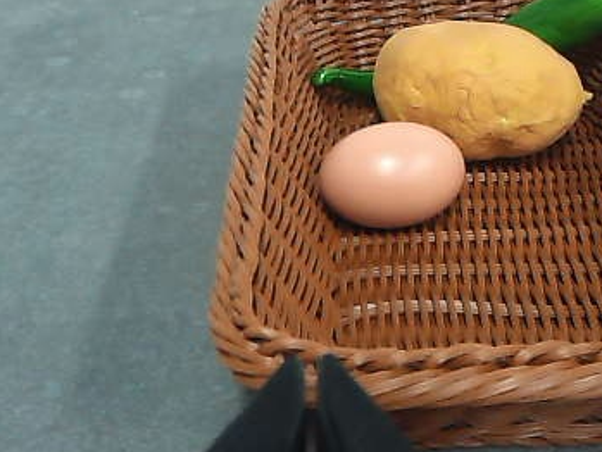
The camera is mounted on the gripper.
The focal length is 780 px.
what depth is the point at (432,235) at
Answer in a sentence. That's 32.2 centimetres.
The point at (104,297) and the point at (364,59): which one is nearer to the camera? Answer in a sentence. The point at (104,297) is nearer the lens.
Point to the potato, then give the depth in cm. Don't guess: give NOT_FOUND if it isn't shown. (478,85), 32.6 centimetres
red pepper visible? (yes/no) no
